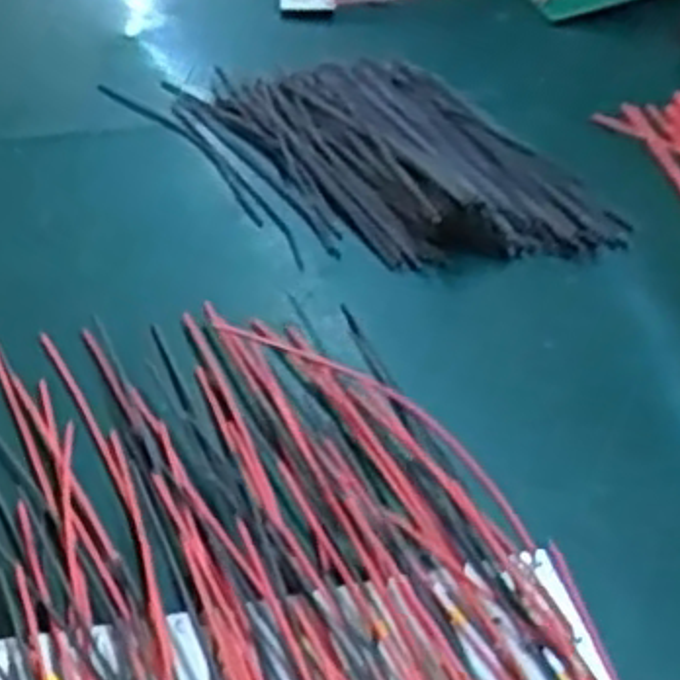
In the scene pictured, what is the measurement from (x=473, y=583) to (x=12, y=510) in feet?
0.39

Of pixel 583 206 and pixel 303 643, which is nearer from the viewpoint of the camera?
pixel 303 643

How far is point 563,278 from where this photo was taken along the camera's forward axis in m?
0.40

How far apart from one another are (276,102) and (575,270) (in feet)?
0.44

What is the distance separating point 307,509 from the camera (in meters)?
0.30

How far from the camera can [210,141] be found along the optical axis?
452 mm

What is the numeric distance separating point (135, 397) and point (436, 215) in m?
0.12

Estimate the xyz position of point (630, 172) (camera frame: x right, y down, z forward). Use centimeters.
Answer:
(10.3, -5.7, 44.4)

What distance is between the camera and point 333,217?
16.38 inches

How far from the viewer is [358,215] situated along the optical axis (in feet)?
1.36

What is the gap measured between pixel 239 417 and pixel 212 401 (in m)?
0.01

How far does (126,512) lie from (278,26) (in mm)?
299

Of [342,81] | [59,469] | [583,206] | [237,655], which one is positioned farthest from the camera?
[342,81]

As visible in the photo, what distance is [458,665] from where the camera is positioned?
0.26m

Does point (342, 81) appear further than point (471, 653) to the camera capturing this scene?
Yes

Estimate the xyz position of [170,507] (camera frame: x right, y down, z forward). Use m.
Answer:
(-0.043, 0.043, 0.295)

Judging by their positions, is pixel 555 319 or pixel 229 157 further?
pixel 229 157

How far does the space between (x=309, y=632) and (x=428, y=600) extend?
1.21 inches

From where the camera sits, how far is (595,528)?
1.013ft

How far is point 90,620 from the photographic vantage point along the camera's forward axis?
266 mm

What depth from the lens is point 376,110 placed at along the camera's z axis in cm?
45.0

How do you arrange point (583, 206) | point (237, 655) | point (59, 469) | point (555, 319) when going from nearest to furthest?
point (237, 655)
point (59, 469)
point (555, 319)
point (583, 206)

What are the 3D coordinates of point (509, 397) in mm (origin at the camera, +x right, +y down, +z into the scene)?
(48, 17, 343)
